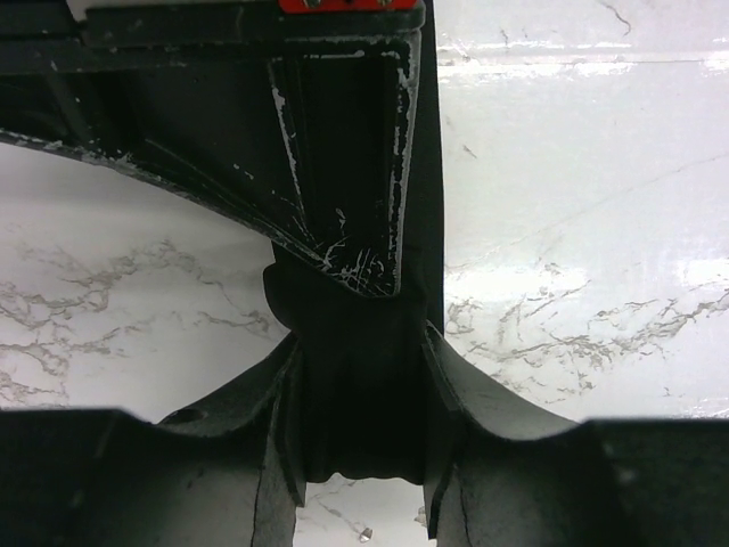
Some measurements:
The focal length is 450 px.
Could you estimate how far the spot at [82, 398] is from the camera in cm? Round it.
16 centimeters
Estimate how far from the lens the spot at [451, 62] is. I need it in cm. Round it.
14 centimeters
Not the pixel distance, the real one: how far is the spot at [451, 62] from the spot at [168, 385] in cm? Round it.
15 centimeters
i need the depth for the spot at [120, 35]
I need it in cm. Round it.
6 centimeters
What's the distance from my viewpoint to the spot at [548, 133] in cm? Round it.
15 centimeters
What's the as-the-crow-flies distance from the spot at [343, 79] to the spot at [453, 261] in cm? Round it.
9 centimeters
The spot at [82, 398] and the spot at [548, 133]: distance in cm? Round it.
19 centimeters
